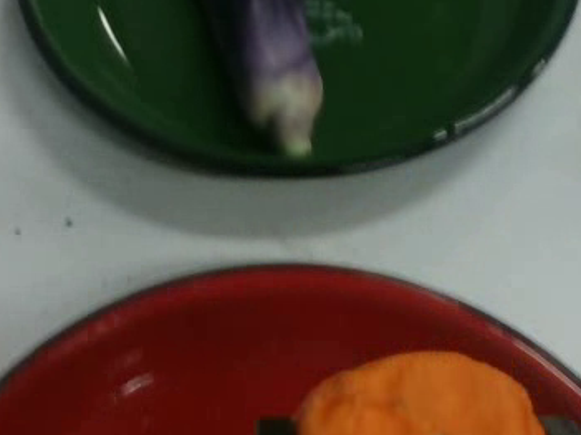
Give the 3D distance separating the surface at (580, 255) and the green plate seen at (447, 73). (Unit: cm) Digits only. 9.0
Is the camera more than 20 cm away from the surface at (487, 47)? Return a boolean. true
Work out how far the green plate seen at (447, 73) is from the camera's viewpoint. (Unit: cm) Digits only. 40.6
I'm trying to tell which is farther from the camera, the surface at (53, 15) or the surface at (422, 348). surface at (53, 15)
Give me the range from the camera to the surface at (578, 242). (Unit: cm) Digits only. 37.5
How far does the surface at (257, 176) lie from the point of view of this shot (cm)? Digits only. 35.4
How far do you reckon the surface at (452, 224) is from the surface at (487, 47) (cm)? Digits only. 7.9
